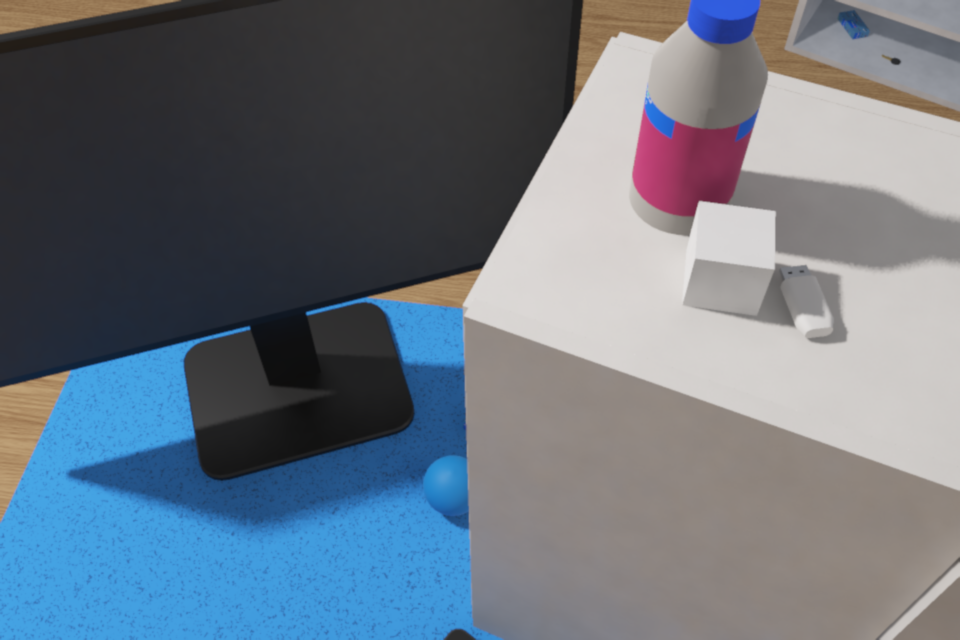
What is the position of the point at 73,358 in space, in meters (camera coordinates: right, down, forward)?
(-0.363, 0.034, 0.871)

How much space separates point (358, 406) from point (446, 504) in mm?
158

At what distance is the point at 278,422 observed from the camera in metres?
0.988

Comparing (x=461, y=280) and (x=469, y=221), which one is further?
(x=461, y=280)

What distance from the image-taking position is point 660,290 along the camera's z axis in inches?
19.71

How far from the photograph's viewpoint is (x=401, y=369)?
1025 millimetres

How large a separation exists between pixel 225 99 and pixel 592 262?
33.2cm

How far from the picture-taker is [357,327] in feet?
3.465

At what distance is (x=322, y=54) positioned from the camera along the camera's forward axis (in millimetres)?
695

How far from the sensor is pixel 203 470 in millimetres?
958

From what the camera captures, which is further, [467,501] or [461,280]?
[461,280]

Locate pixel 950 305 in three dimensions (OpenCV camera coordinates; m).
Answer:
(0.239, -0.007, 0.494)

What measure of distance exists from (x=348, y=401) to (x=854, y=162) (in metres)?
0.593

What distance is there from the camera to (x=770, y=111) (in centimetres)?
57.9

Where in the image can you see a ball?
[447, 485]

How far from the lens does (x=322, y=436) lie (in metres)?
0.978

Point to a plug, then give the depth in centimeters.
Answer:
[806,301], 48.4 centimeters

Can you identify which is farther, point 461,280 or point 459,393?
point 461,280

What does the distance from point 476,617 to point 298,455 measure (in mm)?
245
